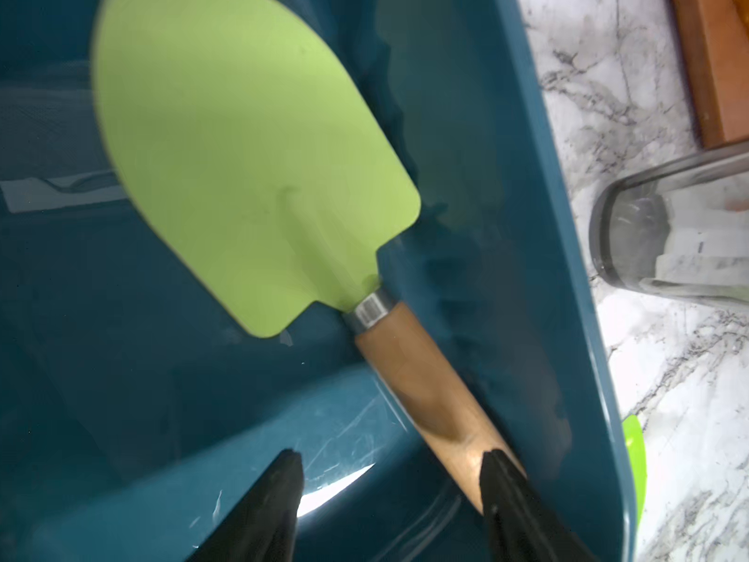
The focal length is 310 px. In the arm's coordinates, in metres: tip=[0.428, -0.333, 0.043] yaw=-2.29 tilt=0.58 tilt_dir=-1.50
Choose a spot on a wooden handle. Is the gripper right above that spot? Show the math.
Wooden handle: pixel (396, 346)
Where the gripper would land: (356, 423)
Gap right in the image ≈ 0.008 m
Gap up in the image ≈ 0.031 m
Image right, in the arm's axes = (cos(yaw), sin(yaw)) = (cos(-2.29), sin(-2.29)) = (-0.659, -0.752)
Image up, in the arm's axes = (-sin(yaw), cos(yaw)) = (0.752, -0.659)
Move = gap right * image right + gap up * image up = 0.008 * (-0.659, -0.752) + 0.031 * (0.752, -0.659) = (0.018, -0.026) m
Target = tip + move = (0.428, -0.333) + (0.018, -0.026) = (0.446, -0.359) m
Distance to move = sqrt(0.018^2 + (-0.026)^2) = 0.032 m
Lined up (within 0.02 m)? 0.032 >= 0.02, so no
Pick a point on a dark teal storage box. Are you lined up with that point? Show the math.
Dark teal storage box: pixel (112, 412)
Where the gripper would land: (356, 423)
Gap right in the image ≈ -0.073 m
Gap up in the image ≈ 0.018 m
Image right, in the arm's axes = (cos(yaw), sin(yaw)) = (cos(-2.29), sin(-2.29)) = (-0.659, -0.752)
Image up, in the arm's axes = (-sin(yaw), cos(yaw)) = (0.752, -0.659)
Move = gap right * image right + gap up * image up = -0.073 * (-0.659, -0.752) + 0.018 * (0.752, -0.659) = (0.062, 0.043) m
Target = tip + move = (0.428, -0.333) + (0.062, 0.043) = (0.490, -0.290) m
Distance to move = sqrt(0.062^2 + 0.043^2) = 0.075 m
Lined up (within 0.02 m)? 0.075 >= 0.02, so no
